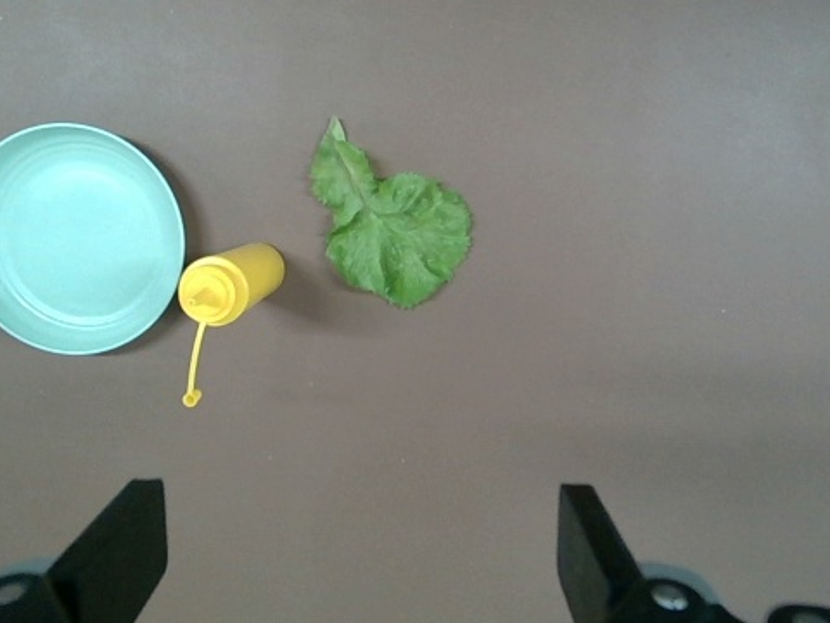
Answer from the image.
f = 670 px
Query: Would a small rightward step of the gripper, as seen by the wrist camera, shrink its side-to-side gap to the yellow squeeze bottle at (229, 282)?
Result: no
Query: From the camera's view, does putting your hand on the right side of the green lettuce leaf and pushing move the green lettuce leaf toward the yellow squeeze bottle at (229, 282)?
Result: yes
